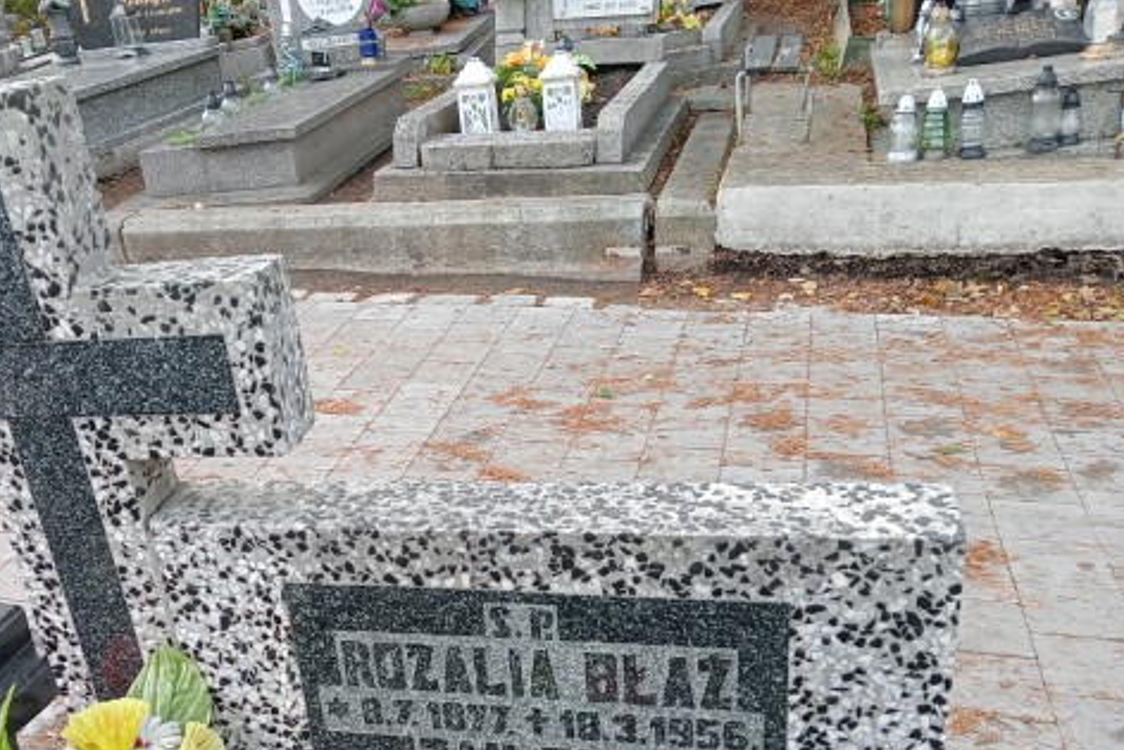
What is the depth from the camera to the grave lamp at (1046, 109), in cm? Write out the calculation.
Edges: (1048, 64), (1042, 152)
Real size across the line of sight ≈ 34.1 cm
Size in the image = sqrt((1048 - 1042)^2 + (152 - 64)^2) = 88 px
Focal length ≈ 1230 px
Depth = focal length * real size / size in the image = 1230 * 34.1 / 88 = 476.6 cm
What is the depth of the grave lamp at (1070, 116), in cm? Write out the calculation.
Edges: (1073, 86), (1069, 146)
Real size across the line of sight ≈ 23.6 cm
Size in the image = sqrt((1073 - 1069)^2 + (146 - 86)^2) = 60 px
Depth = focal length * real size / size in the image = 1230 * 23.6 / 60 = 483.8 cm
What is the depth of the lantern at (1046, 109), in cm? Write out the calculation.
Edges: (1049, 64), (1042, 152)
Real size across the line of sight ≈ 34.3 cm
Size in the image = sqrt((1049 - 1042)^2 + (152 - 64)^2) = 88 px
Depth = focal length * real size / size in the image = 1230 * 34.3 / 88 = 479.4 cm
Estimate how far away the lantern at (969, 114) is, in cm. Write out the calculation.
Edges: (973, 79), (970, 159)
Real size across the line of sight ≈ 31.2 cm
Size in the image = sqrt((973 - 970)^2 + (159 - 79)^2) = 80 px
Depth = focal length * real size / size in the image = 1230 * 31.2 / 80 = 479.7 cm
